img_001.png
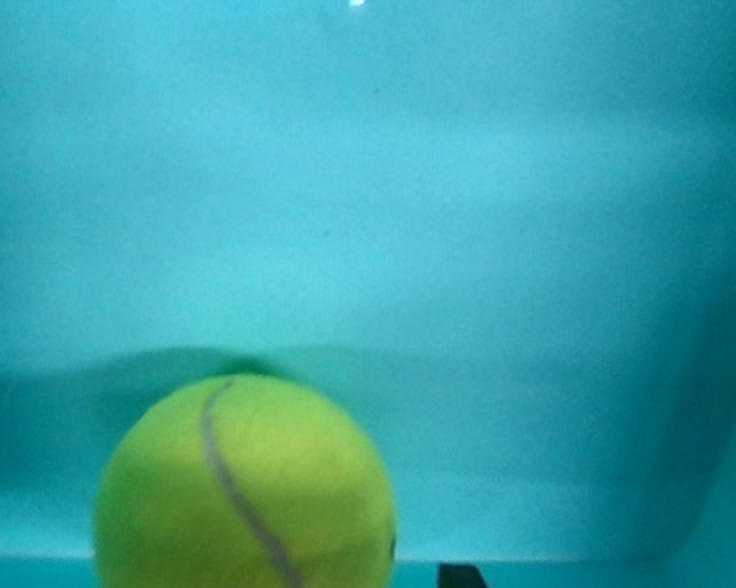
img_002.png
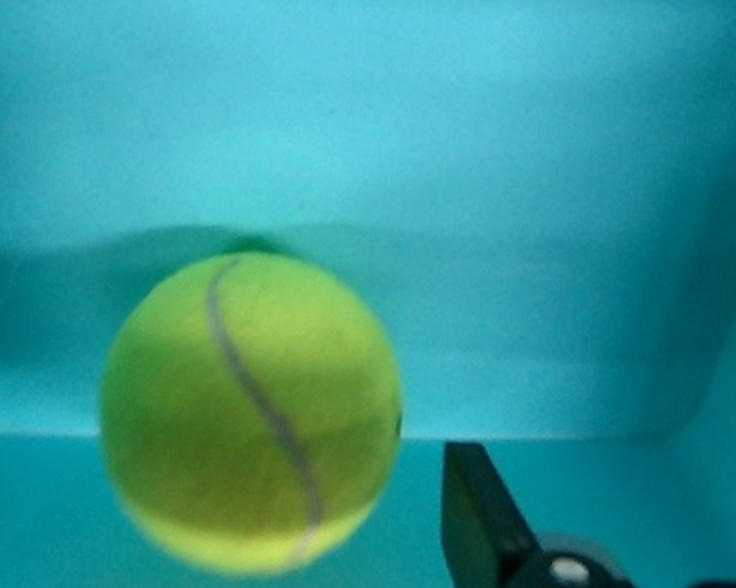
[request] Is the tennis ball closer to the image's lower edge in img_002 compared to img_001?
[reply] no
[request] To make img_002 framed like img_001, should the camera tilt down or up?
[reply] up
